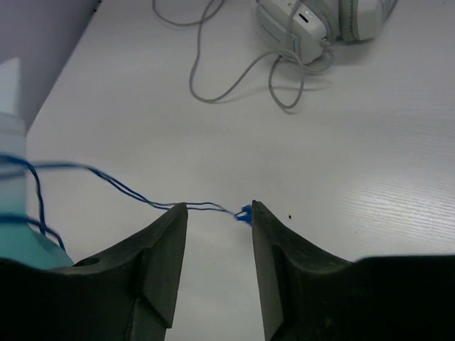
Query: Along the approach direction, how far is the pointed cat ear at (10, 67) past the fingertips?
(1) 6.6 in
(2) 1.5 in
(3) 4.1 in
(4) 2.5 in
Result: 4
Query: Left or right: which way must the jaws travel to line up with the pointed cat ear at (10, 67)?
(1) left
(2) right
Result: 1
